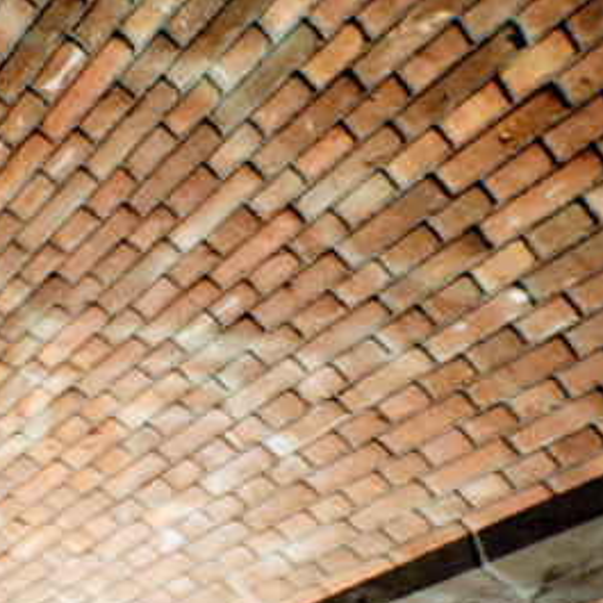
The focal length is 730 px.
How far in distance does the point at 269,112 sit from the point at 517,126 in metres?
0.60

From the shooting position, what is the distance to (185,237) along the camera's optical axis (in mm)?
2100

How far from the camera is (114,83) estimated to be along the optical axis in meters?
1.83

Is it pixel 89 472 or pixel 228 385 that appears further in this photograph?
pixel 89 472

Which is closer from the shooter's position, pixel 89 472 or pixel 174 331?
pixel 174 331

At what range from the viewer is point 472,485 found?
2618 millimetres

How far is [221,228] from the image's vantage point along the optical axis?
2096 millimetres

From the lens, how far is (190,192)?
203 cm

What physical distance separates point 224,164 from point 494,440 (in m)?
1.28

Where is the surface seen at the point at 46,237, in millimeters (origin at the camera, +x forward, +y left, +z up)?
(2041, 731, 183)

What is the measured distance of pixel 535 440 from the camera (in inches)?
99.2

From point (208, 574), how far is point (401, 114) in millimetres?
1898

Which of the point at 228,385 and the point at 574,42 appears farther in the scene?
the point at 228,385

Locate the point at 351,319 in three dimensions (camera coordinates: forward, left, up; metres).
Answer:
(2.28, -0.13, -0.07)

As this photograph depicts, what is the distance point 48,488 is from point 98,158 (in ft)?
4.42

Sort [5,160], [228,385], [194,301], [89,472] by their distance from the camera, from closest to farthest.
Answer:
[5,160] < [194,301] < [228,385] < [89,472]

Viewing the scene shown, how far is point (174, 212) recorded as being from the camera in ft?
6.74

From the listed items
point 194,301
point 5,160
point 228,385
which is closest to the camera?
point 5,160

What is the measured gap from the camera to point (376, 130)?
199 centimetres

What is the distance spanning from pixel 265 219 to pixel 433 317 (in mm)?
587

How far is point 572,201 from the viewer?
2.13 meters

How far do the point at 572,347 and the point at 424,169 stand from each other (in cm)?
73

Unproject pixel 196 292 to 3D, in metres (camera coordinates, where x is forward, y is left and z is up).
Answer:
(2.20, 0.32, 0.02)
